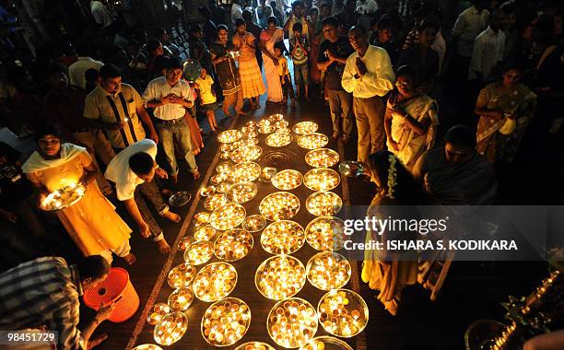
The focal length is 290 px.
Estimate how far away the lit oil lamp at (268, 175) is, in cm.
530.9
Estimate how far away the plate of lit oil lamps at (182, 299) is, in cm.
358.2
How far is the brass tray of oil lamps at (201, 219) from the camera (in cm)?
465.6
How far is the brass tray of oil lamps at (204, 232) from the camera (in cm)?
436.7
